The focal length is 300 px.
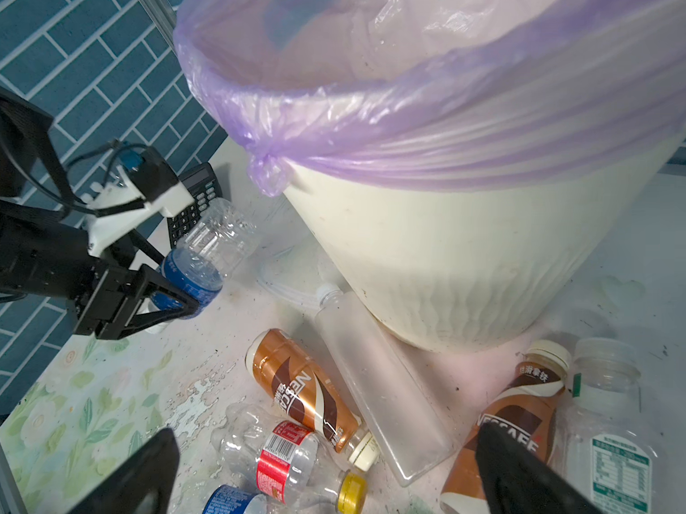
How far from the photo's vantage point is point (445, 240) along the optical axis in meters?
0.141

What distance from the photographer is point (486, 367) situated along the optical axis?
31.8cm

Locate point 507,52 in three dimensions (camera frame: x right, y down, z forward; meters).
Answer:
(0.037, -0.043, 0.073)

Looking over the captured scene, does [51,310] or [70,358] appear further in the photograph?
[51,310]

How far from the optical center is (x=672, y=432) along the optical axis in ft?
0.848

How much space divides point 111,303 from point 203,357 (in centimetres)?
20.4

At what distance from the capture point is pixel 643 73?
0.272 feet

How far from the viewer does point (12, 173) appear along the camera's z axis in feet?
0.617

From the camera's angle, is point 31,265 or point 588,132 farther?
point 31,265

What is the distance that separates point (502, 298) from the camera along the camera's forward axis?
20.1 cm

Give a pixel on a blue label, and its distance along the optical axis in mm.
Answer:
(191, 274), 314 mm

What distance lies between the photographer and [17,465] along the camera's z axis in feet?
1.379

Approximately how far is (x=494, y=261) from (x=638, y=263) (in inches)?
11.17

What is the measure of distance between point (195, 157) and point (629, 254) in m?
0.777

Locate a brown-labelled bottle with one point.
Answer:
(301,386)

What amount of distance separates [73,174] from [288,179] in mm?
611

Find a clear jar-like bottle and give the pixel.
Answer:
[611, 434]

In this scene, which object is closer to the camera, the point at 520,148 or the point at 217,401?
the point at 520,148

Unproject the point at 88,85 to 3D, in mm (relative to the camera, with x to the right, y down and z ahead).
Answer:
(-445, -280, 510)

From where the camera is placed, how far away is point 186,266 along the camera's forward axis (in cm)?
31.4
